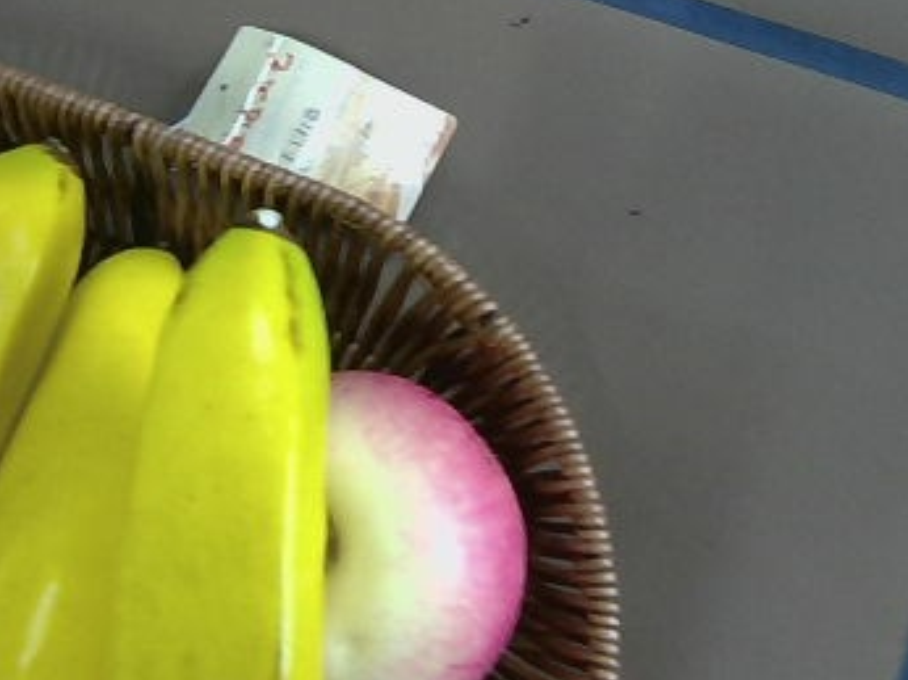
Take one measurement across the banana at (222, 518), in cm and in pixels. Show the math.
Physical span ≈ 3.6 cm
Opposite edges: (130, 517), (327, 521)
Apparent span = sqrt((327 - 130)^2 + (521 - 517)^2) = 197 px
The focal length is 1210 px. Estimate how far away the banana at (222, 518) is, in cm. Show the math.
Depth = focal length * physical span / apparent span = 1210 * 3.6 / 197 = 22.1 cm
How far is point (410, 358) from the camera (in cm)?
32.9
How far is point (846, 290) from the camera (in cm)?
33.7
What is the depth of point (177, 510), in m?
0.223
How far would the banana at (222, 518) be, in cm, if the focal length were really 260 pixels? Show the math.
Depth = focal length * physical span / apparent span = 260 * 3.6 / 197 = 4.8 cm
